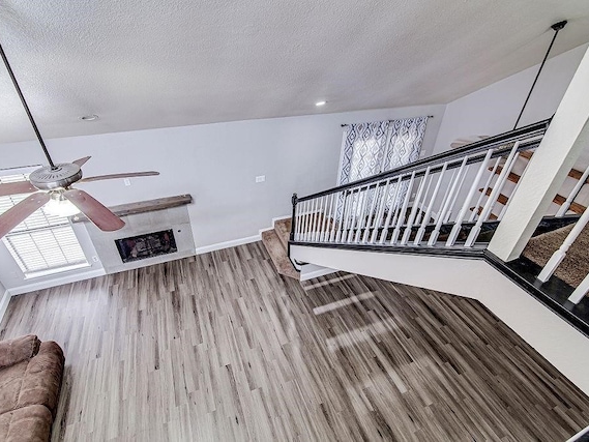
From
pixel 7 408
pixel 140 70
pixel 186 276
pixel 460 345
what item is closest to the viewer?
pixel 140 70

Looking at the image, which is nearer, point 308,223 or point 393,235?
point 393,235

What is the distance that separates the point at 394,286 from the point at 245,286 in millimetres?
2500

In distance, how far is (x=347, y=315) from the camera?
3.99 m

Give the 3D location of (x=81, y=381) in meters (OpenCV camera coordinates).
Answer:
(-2.55, 1.92, 3.15)

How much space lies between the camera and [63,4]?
1.35 meters

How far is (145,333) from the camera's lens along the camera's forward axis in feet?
12.0

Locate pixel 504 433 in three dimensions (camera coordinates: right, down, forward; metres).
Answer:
(2.19, 2.22, 2.78)

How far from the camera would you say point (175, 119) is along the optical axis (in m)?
3.44

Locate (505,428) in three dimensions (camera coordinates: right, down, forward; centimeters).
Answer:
(223, 219, 282)

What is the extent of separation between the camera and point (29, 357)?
296 centimetres

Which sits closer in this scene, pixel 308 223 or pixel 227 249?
pixel 308 223

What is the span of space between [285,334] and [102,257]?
10.8 feet

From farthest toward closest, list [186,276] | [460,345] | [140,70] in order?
[186,276]
[460,345]
[140,70]

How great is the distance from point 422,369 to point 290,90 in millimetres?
3729

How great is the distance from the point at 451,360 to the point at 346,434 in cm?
168

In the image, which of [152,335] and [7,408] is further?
[152,335]

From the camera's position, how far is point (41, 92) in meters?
2.05

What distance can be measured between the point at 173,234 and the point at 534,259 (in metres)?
4.76

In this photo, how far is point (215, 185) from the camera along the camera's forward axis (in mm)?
4569

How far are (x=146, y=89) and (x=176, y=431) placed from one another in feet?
11.0

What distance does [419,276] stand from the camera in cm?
209

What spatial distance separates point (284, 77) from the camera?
2.56 metres
